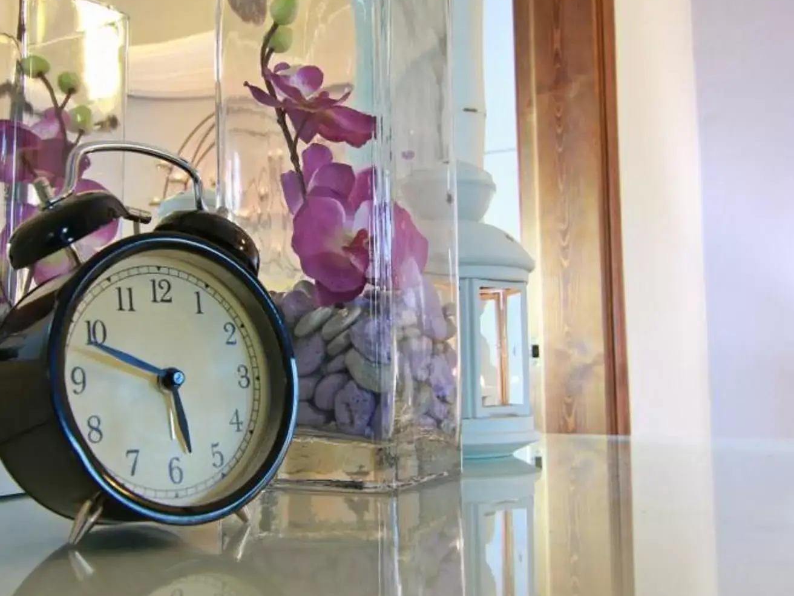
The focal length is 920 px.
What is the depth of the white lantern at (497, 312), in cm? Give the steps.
Opposite edges: (481, 168), (487, 461)
Actual span ≈ 25.6 cm
Apparent span = sqrt((487 - 481)^2 + (461 - 168)^2) = 293 px
Depth = focal length * actual span / apparent span = 920 * 25.6 / 293 = 80.4 cm
